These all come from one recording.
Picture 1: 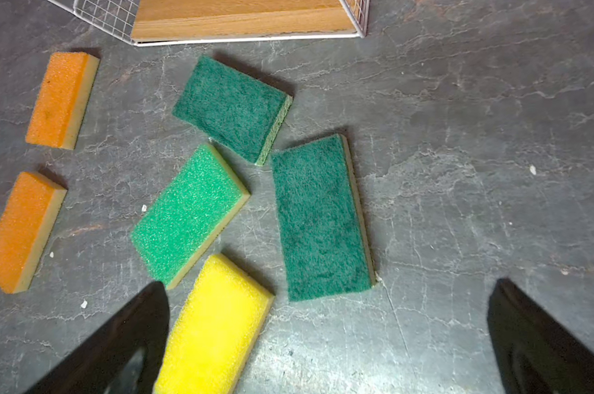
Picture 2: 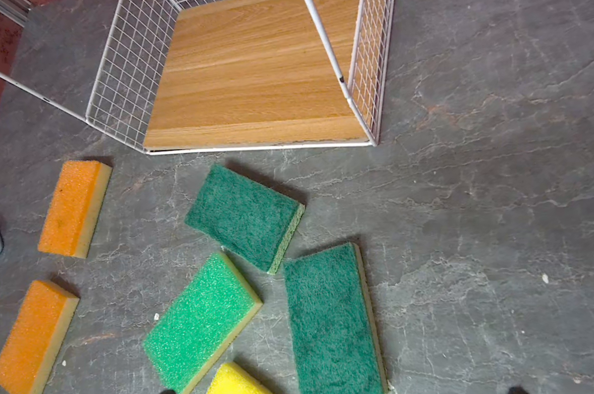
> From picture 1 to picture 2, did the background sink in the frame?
Yes.
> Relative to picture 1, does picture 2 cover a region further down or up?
Up.
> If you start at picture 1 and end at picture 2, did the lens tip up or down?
Up.
